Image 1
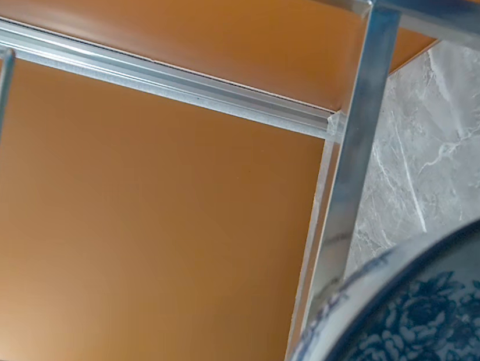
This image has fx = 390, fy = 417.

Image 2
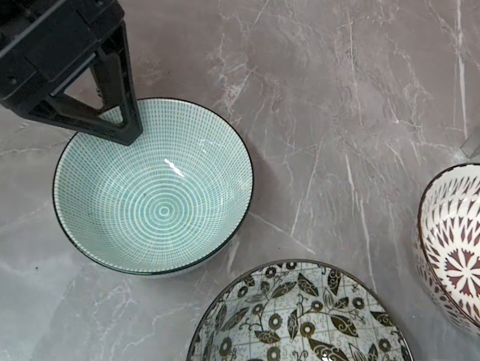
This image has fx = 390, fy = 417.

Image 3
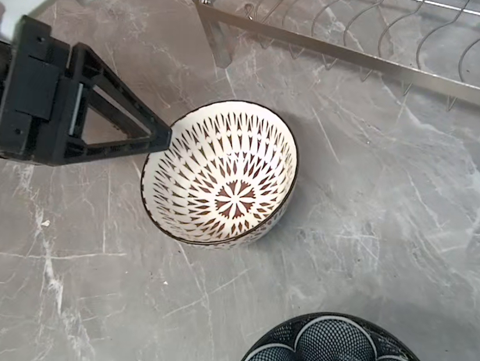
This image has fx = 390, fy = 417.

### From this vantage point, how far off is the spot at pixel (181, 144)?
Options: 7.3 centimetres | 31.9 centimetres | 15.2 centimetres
31.9 centimetres

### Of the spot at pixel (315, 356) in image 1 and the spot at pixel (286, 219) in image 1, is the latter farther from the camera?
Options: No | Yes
Yes

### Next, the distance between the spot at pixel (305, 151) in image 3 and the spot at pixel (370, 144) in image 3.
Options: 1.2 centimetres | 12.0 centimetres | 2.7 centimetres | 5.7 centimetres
5.7 centimetres

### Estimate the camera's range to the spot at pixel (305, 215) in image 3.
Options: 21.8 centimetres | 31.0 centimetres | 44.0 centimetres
31.0 centimetres

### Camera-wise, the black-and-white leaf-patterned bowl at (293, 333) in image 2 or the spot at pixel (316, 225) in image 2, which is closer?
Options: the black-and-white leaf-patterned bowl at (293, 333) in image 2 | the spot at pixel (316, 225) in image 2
the black-and-white leaf-patterned bowl at (293, 333) in image 2

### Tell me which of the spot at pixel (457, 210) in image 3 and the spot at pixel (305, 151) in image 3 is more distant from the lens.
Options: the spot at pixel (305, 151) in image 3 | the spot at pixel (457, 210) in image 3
the spot at pixel (305, 151) in image 3

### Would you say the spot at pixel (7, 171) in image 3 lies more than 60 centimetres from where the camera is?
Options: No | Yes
No

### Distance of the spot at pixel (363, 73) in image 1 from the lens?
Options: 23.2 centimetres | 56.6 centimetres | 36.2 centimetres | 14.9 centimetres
14.9 centimetres

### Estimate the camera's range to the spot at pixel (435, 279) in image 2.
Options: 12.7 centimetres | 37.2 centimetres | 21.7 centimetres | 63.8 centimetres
21.7 centimetres

